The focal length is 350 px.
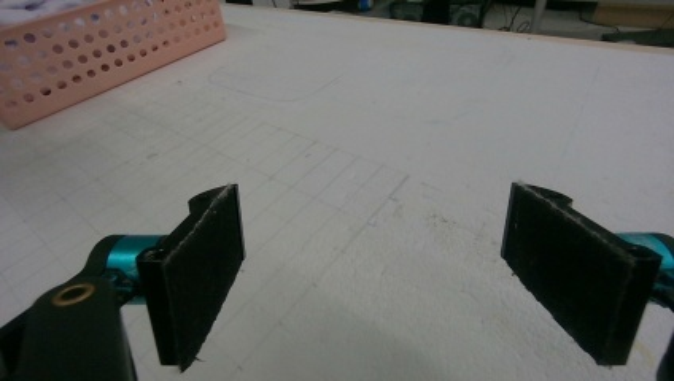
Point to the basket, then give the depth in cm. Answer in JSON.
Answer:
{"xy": [97, 54], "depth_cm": 36.3}

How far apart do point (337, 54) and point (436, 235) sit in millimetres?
276

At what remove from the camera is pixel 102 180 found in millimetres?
255

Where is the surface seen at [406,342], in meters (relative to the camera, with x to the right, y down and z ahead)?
(0.029, 0.063, 0.143)

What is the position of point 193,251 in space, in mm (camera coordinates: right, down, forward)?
(-31, 13, 74)

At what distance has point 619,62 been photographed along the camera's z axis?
30.5 centimetres

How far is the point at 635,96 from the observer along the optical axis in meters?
0.26

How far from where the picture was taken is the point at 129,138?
0.30 metres

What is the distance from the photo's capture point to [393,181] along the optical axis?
218 mm

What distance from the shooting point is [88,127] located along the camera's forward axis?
0.32 metres

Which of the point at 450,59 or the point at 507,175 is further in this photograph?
the point at 450,59

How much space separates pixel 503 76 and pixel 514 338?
24.5cm

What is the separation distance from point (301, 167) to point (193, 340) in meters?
0.17

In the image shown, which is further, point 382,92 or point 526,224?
point 382,92

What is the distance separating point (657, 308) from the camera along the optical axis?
0.14 metres

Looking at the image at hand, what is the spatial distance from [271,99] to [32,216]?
0.20 metres

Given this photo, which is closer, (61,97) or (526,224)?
(526,224)

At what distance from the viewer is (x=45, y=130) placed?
32.5cm
